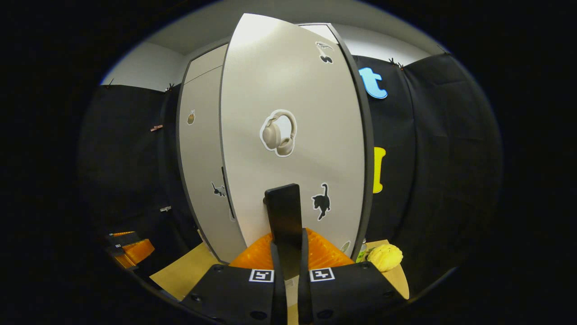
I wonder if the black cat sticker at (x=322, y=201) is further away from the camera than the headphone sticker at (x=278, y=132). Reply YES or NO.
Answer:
YES.
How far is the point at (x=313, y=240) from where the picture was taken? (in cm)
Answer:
10.4 cm, roughly.
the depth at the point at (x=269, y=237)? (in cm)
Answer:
Looks like 10.8 cm.
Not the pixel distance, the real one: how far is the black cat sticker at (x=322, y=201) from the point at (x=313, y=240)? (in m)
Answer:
Approximately 0.044 m.
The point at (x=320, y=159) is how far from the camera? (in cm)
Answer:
Around 12.7 cm.
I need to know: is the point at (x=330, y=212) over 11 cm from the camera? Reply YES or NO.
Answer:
YES.
